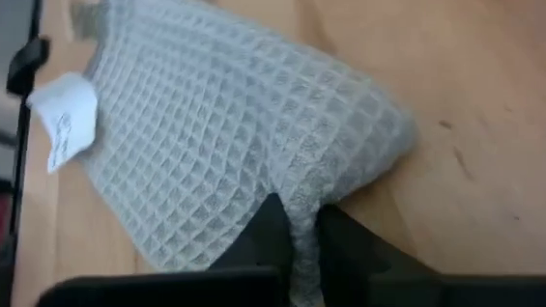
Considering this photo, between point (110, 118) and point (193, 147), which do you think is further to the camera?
point (110, 118)

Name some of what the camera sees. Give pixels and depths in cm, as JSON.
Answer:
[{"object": "white tag", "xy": [64, 125], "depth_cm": 17.1}]

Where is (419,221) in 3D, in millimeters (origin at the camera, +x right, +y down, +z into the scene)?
(39, 18, 82)

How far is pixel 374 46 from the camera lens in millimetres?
99

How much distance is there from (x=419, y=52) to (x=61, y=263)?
0.183 meters

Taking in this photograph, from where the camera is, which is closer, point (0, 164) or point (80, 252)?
point (80, 252)

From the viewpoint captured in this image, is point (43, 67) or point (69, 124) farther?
point (43, 67)

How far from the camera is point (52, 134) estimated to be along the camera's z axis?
0.563 ft

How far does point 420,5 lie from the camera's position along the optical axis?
0.310 ft

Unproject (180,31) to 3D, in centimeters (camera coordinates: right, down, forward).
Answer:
(-4.1, -5.4, 13.7)

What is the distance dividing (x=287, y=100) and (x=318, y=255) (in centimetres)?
4.6

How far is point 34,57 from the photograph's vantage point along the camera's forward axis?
22.2 cm

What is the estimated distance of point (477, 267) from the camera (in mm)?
74

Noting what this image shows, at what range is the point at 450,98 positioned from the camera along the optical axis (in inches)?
3.34

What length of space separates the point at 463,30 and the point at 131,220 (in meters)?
0.139

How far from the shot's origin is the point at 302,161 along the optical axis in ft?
0.281

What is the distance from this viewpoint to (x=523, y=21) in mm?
80
